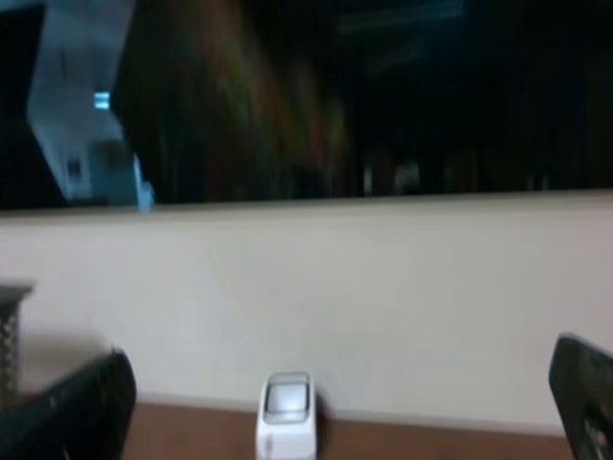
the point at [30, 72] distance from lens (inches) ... 33.2
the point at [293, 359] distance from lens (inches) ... 29.3
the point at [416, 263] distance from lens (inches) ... 25.9
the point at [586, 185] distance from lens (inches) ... 22.5
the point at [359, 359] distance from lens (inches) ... 27.9
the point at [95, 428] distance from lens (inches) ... 3.3
